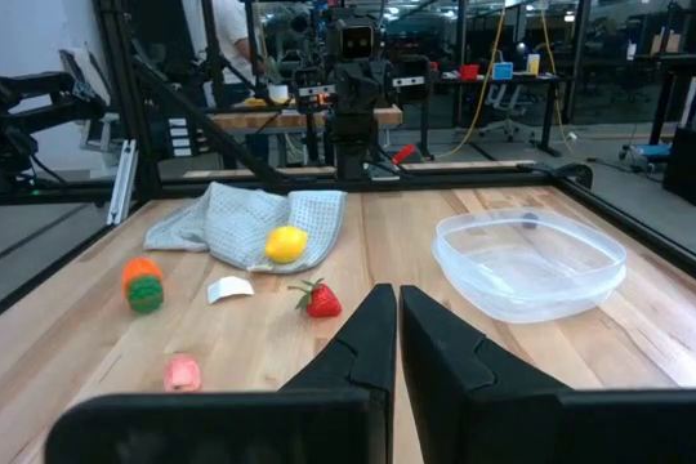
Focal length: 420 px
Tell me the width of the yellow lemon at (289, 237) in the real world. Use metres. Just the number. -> 0.042
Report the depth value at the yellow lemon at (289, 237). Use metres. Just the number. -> 0.493
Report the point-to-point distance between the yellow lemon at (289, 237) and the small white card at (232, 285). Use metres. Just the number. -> 0.085
